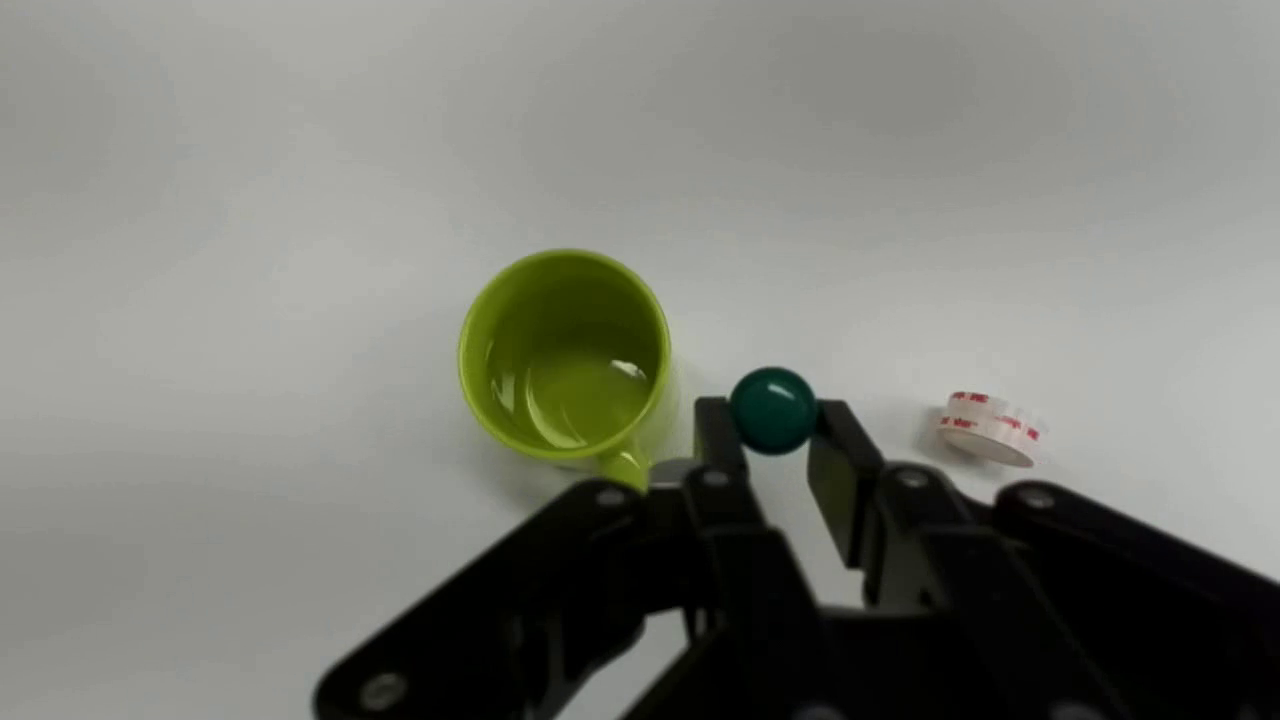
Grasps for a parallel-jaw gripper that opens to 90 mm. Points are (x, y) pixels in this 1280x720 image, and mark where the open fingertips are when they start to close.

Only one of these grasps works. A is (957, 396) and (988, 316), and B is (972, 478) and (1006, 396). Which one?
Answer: B

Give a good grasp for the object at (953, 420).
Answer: [[920, 455], [1028, 404]]

